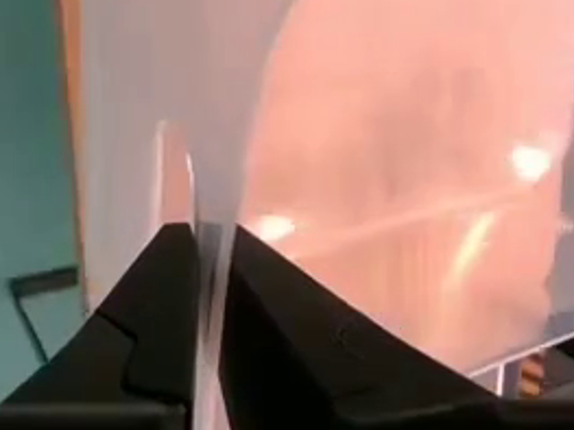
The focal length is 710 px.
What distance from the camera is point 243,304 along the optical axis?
8.6 cm

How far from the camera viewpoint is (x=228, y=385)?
0.314 feet

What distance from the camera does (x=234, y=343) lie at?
0.301ft

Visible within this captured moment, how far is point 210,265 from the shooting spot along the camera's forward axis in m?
0.096

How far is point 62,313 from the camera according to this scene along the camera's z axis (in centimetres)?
37.1

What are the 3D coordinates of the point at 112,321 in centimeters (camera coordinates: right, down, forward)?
(-1.8, 1.1, 7.3)

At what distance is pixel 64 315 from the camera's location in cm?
37.2

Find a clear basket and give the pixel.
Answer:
(439, 81)

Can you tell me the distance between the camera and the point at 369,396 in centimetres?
6.5

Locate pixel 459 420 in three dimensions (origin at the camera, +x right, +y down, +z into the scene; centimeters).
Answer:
(1.0, 1.2, 4.6)

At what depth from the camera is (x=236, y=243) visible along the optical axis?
97mm

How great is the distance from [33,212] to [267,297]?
294mm
